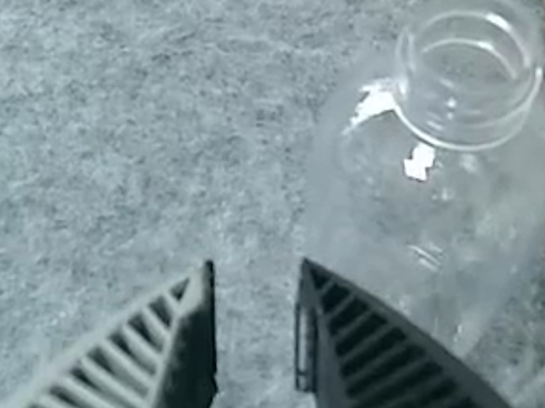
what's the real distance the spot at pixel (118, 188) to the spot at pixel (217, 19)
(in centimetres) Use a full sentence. The estimated distance from the spot at pixel (217, 19) to the spot at pixel (118, 188) is 5.8 centimetres.
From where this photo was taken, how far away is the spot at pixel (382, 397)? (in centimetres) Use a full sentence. From the lens, the spot at pixel (382, 397) is about 10.0 centimetres away.
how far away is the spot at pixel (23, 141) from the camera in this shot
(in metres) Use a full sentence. In this image, the depth of the spot at pixel (23, 141) is roughly 0.234 metres.
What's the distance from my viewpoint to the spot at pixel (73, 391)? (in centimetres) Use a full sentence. The camera is separated from the spot at pixel (73, 391) by 10.3 centimetres.
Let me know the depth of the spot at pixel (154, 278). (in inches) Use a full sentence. Looking through the camera, the spot at pixel (154, 278) is about 8.6 inches away.
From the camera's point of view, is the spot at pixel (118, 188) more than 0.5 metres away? no
